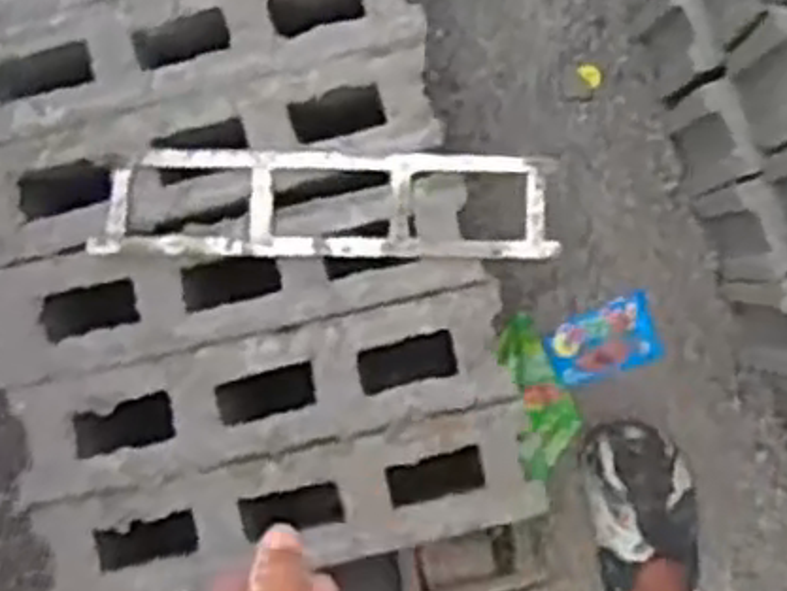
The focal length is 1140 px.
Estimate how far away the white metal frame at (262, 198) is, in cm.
94.1
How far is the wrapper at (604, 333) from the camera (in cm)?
121.4
